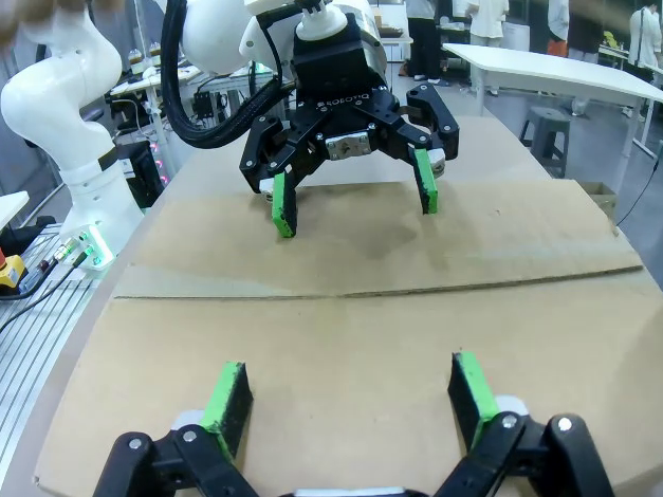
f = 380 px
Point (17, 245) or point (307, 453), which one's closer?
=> Point (307, 453).
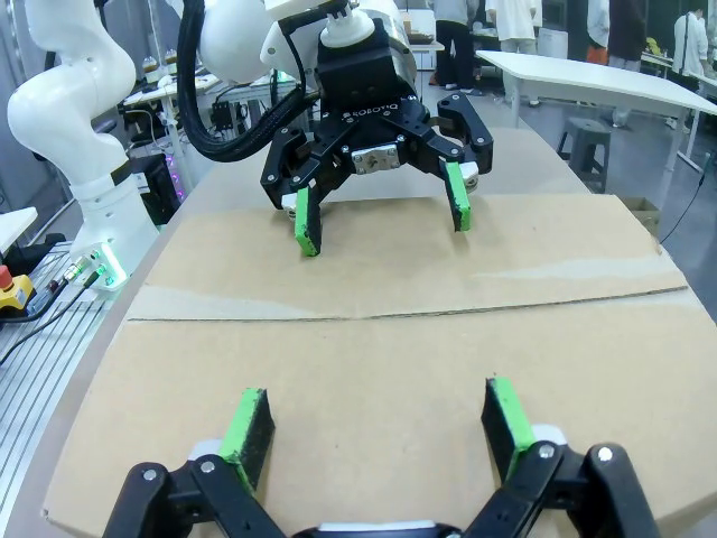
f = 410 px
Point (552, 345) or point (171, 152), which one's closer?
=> Point (552, 345).
